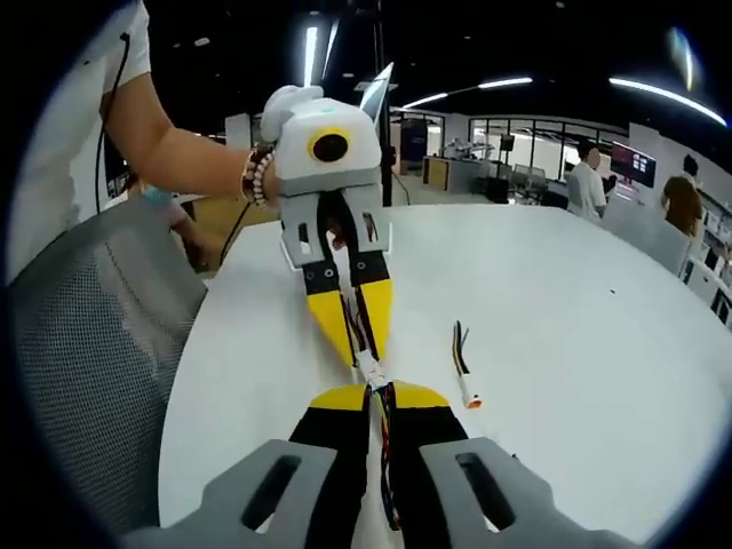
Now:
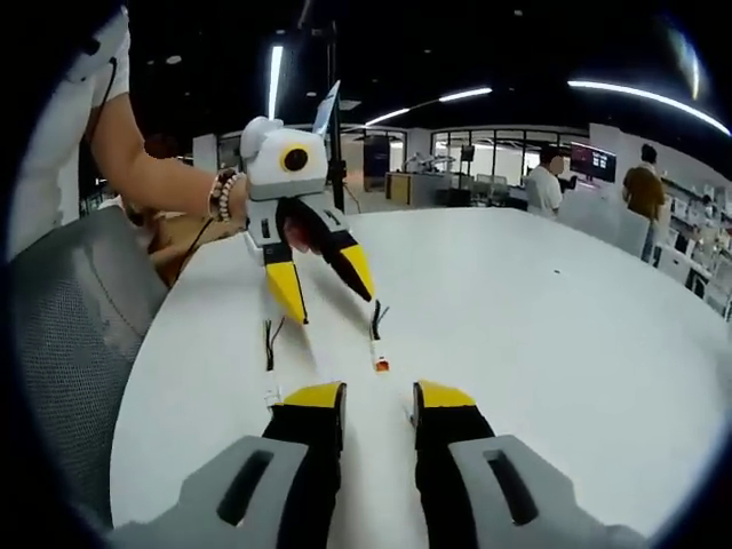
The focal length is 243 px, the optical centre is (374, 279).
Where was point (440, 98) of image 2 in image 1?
[480, 85]
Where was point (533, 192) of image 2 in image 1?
[574, 190]
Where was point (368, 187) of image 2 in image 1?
[405, 170]
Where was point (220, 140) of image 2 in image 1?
[253, 119]
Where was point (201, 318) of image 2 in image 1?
[250, 329]
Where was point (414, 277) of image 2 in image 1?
[486, 290]
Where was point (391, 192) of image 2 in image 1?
[429, 177]
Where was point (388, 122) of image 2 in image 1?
[426, 106]
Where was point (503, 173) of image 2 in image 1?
[542, 165]
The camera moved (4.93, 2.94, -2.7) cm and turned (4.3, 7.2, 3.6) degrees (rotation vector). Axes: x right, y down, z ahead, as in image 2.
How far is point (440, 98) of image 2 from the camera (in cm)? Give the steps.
Same point in image 1: (480, 85)
Lens distortion: too large to triangulate
Estimated depth ≈ 396.5 cm
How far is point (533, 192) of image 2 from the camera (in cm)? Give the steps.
Same point in image 1: (574, 190)
Lens distortion: too large to triangulate
Estimated depth ≈ 179.6 cm
